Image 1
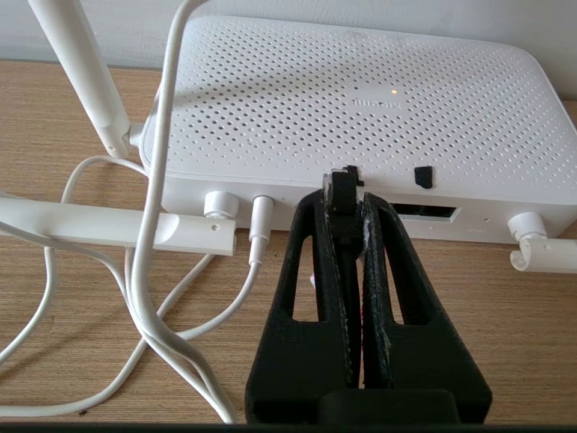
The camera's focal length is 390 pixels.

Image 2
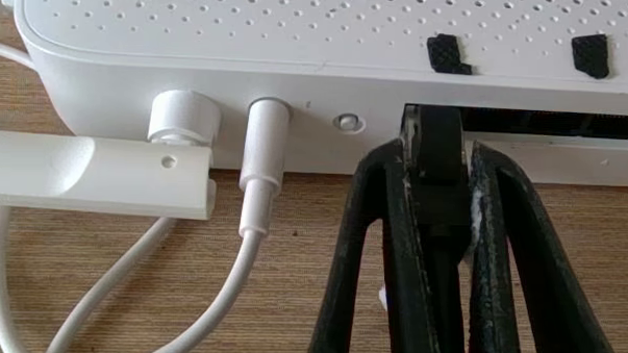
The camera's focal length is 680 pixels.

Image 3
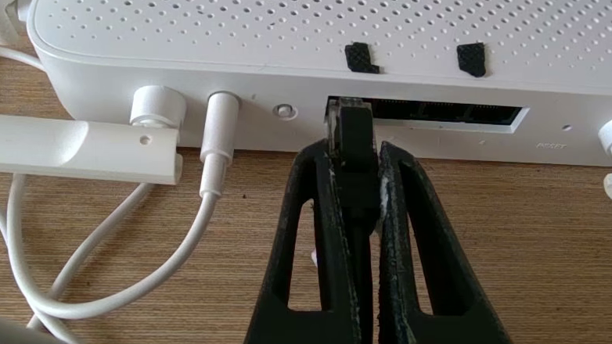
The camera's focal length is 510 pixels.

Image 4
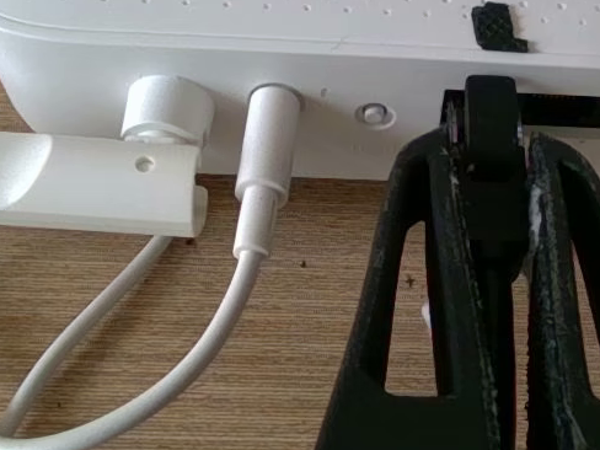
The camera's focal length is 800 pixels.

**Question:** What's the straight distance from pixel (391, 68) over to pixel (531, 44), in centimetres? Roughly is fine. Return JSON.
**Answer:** {"answer_cm": 2}

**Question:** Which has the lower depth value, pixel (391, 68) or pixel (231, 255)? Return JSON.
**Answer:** {"answer": "pixel (391, 68)"}

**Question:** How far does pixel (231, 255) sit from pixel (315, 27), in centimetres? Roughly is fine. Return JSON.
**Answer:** {"answer_cm": 4}

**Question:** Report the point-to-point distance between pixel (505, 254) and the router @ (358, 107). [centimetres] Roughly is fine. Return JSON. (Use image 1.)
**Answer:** {"answer_cm": 10}

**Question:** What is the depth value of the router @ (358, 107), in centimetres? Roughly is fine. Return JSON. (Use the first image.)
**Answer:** {"answer_cm": 18}

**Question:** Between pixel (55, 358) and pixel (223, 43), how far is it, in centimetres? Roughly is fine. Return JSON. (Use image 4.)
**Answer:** {"answer_cm": 6}

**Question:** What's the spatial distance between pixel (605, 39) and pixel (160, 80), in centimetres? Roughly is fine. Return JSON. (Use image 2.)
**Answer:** {"answer_cm": 9}

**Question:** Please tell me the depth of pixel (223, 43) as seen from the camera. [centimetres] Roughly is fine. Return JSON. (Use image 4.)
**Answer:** {"answer_cm": 12}

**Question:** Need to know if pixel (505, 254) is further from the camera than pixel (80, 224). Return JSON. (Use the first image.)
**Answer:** {"answer": true}

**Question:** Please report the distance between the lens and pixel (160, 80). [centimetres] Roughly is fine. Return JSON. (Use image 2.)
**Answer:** {"answer_cm": 14}

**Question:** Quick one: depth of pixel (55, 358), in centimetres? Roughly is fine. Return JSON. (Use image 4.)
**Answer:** {"answer_cm": 13}

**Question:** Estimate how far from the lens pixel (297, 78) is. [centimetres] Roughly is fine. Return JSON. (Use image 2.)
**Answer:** {"answer_cm": 13}

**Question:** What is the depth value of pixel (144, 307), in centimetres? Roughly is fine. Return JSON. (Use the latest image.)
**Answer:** {"answer_cm": 14}

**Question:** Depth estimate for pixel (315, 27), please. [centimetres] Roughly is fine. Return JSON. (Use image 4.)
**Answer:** {"answer_cm": 12}

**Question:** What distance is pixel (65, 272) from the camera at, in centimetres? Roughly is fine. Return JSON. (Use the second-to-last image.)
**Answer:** {"answer_cm": 13}

